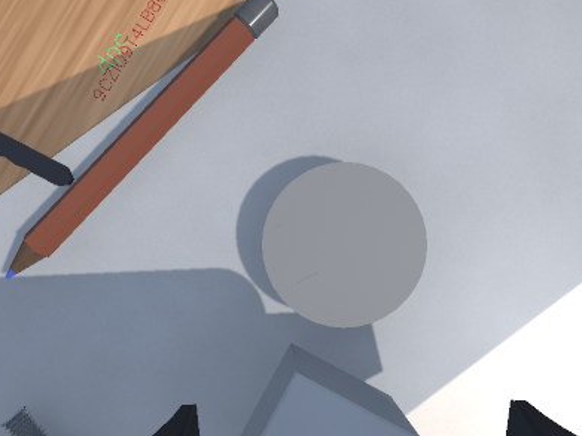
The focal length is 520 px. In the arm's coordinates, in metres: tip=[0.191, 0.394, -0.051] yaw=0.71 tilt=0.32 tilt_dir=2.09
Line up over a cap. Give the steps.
Cap: pixel (344, 244)
Where the gripper would land: (350, 423)
Offset right in the picture ~ 0.003 m
Offset up in the picture ~ 0.042 m
Picture right, in the arm's axes = (cos(yaw), sin(yaw)) = (cos(0.71), sin(0.71)) = (0.758, 0.652)
Picture up, in the arm's axes = (-sin(yaw), cos(yaw)) = (-0.652, 0.758)
Move = offset right * picture right + offset up * picture up = 0.003 * (0.758, 0.652) + 0.042 * (-0.652, 0.758) = (-0.025, 0.034) m
New position = tip + move = (0.191, 0.394) + (-0.025, 0.034) = (0.166, 0.428) m
Length of the move = sqrt((-0.025)**2 + 0.034**2) = 0.042 m
Lined up before moving (within 0.02 m)? 0.042 >= 0.02, so no
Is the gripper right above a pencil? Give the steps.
Pencil: pixel (146, 130)
Where the gripper would land: (350, 423)
Offset right in the picture ~ -0.051 m
Offset up in the picture ~ 0.076 m
Picture right, in the arm's axes = (cos(yaw), sin(yaw)) = (cos(0.71), sin(0.71)) = (0.758, 0.652)
Picture up, in the arm's axes = (-sin(yaw), cos(yaw)) = (-0.652, 0.758)
Move = offset right * picture right + offset up * picture up = -0.051 * (0.758, 0.652) + 0.076 * (-0.652, 0.758) = (-0.088, 0.024) m
New position = tip + move = (0.191, 0.394) + (-0.088, 0.024) = (0.103, 0.418) m
Length of the move = sqrt((-0.088)**2 + 0.024**2) = 0.091 m
Lined up (within 0.02 m)? 0.091 >= 0.02, so no
